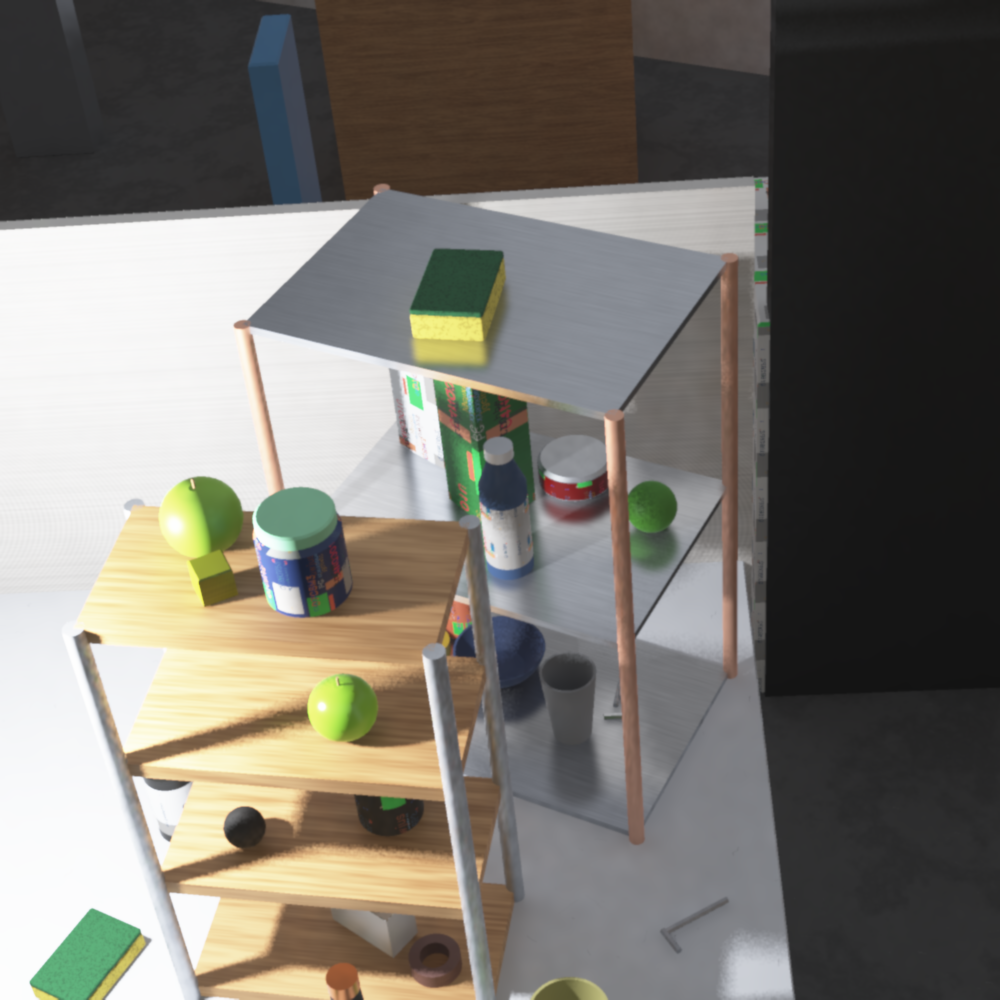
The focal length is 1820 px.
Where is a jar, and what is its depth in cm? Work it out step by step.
Pixel: (302, 552)
Edge pixels: (290, 488), (313, 616)
Apparent size = √((313 − 290)² + (616 − 488)²) = 130 px
Actual size ≈ 11.2 cm
Depth = focal length × actual size ÷ apparent size = 1820 × 11.2 ÷ 130 = 156.8 cm
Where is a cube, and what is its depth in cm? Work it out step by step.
Pixel: (212, 578)
Edge pixels: (205, 555), (220, 600)
Apparent size = √((220 − 205)² + (600 − 555)²) = 47 px
Actual size ≈ 4.1 cm
Depth = focal length × actual size ÷ apparent size = 1820 × 4.1 ÷ 47 = 158.8 cm
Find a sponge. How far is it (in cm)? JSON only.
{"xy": [88, 959], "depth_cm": 196.1}
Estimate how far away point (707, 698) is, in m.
2.203
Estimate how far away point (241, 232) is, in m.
2.090
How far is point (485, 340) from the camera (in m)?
1.779
